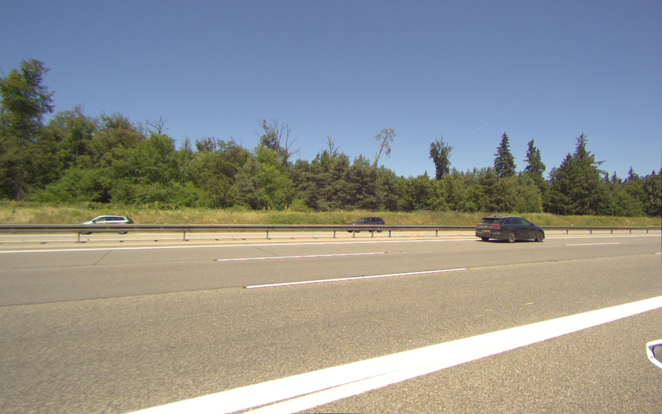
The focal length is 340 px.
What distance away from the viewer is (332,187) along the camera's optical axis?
2663 inches

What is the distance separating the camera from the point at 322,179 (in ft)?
229

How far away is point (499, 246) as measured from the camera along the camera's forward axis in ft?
49.1

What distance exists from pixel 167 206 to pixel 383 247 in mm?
37304

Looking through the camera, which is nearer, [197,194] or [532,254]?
[532,254]

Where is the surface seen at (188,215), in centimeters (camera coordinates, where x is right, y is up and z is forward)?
(-1595, -57, 3739)

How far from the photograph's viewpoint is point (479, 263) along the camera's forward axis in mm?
9763

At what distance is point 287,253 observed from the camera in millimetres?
10953

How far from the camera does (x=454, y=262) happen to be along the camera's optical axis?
9.85 meters

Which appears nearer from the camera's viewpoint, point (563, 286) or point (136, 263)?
point (563, 286)

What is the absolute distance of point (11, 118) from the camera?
60.7 m

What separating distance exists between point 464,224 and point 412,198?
50493mm

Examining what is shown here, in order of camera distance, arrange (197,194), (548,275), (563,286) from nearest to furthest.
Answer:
1. (563,286)
2. (548,275)
3. (197,194)

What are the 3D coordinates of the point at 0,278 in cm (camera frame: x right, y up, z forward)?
(-639, -127, 652)

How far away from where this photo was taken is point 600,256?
1201cm

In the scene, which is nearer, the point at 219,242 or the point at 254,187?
the point at 219,242

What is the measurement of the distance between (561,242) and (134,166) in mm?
57917

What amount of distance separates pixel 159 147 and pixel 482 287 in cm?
6144

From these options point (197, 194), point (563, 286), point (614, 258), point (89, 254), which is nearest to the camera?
point (563, 286)

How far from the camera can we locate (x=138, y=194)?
51.0 meters

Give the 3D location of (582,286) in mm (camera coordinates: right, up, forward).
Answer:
(5174, -1539, 7064)

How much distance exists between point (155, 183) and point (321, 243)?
50.2 metres

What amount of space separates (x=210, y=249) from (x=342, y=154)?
197 ft
